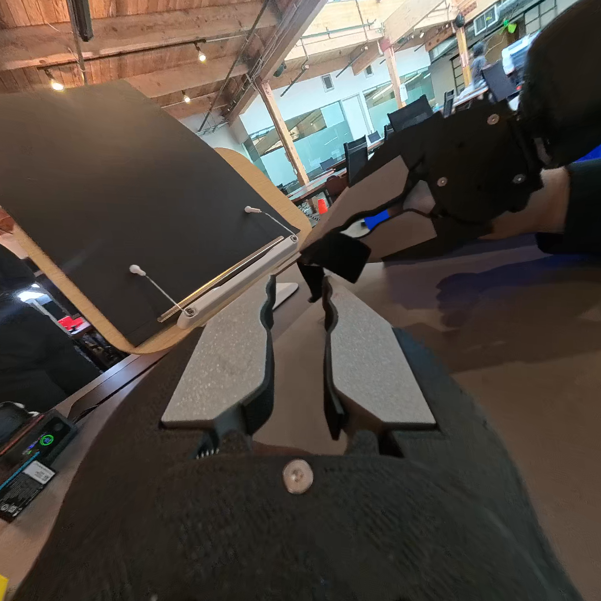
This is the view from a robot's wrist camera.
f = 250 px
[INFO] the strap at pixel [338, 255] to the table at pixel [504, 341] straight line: 13.7 cm.
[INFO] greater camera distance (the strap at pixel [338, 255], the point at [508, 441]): The strap at pixel [338, 255].
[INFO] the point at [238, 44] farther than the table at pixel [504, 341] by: 433.3 cm.
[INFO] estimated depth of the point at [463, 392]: 7.1 cm.
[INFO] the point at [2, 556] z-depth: 23.2 cm.
